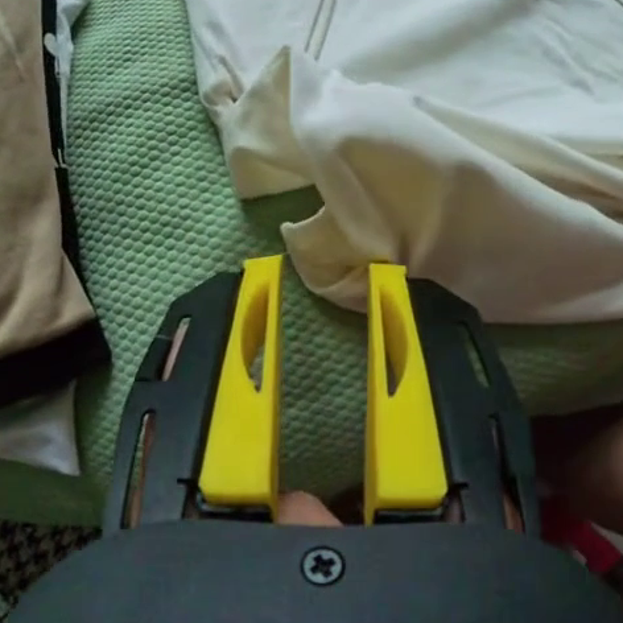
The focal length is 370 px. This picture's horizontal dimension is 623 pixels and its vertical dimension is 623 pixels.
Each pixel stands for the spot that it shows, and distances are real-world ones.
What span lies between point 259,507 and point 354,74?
0.227 metres

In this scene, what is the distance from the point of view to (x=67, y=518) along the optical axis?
0.221 m

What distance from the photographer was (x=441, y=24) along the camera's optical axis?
0.645 ft

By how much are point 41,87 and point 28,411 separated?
0.594 feet

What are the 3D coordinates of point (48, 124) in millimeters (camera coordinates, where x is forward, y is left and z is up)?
(160, 148, 100)

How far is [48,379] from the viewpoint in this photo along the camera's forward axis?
0.169 meters

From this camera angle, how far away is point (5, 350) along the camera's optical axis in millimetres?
147

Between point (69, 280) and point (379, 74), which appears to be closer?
point (69, 280)

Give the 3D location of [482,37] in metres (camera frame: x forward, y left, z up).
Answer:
(0.196, -0.117, 0.188)

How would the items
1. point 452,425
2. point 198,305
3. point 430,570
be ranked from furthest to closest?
point 198,305
point 452,425
point 430,570

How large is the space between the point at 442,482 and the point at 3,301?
19.8 cm

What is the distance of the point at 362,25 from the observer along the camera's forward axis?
7.90 inches

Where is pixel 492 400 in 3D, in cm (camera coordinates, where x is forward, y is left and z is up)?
(7.8, -4.2, -2.1)

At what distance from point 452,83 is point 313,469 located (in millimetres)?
249

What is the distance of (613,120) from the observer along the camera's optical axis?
18.5cm

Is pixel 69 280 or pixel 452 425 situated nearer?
pixel 452 425

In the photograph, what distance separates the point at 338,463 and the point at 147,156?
212 millimetres

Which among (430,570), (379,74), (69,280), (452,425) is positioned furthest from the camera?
(379,74)

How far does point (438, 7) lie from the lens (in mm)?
197

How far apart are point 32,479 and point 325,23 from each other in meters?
0.366

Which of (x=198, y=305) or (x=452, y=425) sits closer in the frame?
(x=452, y=425)

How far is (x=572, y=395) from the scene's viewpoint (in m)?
0.203

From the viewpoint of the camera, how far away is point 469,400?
79 millimetres
